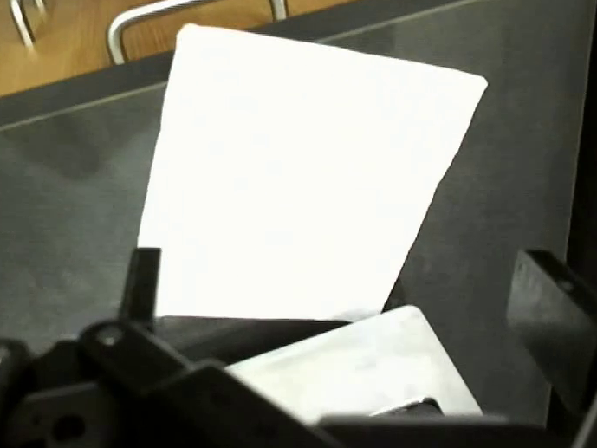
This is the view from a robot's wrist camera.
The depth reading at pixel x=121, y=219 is 12 inches.
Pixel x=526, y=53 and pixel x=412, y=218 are 4 inches apart.
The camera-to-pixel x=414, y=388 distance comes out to 12 inches.
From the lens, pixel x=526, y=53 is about 12 inches away.
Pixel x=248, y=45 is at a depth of 11 inches.
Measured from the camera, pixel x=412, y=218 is 14 inches away.
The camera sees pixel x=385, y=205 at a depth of 13 inches.
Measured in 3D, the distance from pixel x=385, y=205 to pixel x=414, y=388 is 4 inches.
